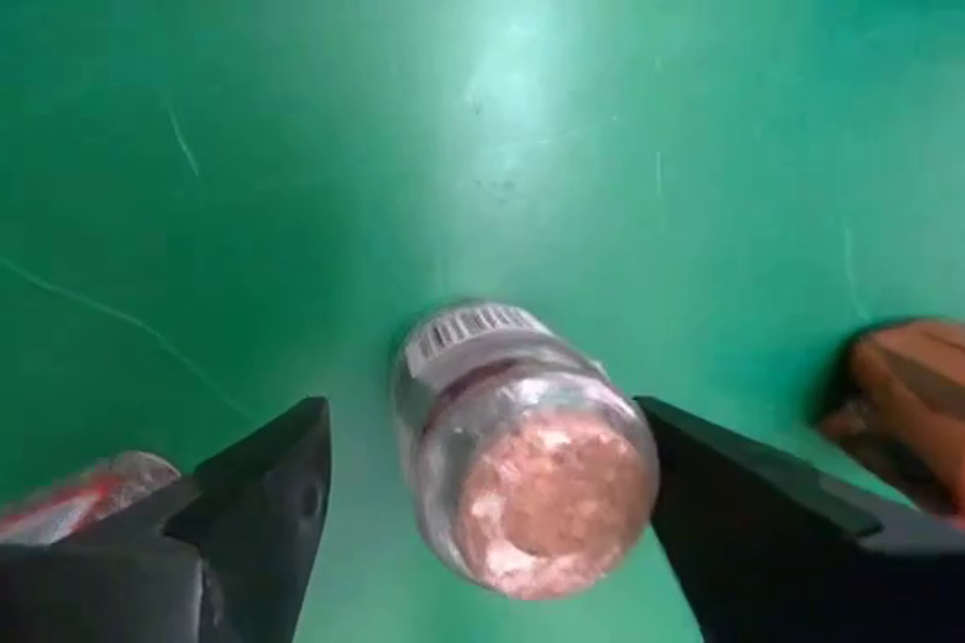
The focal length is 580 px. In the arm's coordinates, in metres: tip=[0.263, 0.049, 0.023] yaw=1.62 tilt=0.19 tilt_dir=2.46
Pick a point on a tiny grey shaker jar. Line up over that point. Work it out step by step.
Tiny grey shaker jar: pixel (540, 481)
Where the gripper would land: (490, 423)
Gap right in the picture ≈ 0.003 m
Gap up in the picture ≈ 0.000 m
Picture right, in the arm's axes = (cos(yaw), sin(yaw)) = (cos(1.62), sin(1.62)) = (-0.049, 0.999)
Picture up, in the arm's axes = (-sin(yaw), cos(yaw)) = (-0.999, -0.049)
Move = gap right · picture right + gap up · picture up = 0.003 · (-0.049, 0.999) + 0.000 · (-0.999, -0.049) = (0.000, 0.003) m
New position = tip + move = (0.263, 0.049) + (0.000, 0.003) = (0.263, 0.052) m
Distance to move = √(0.000² + 0.003²) = 0.003 m
Lined up before moving (within 0.02 m)? 0.003 < 0.02, so yes
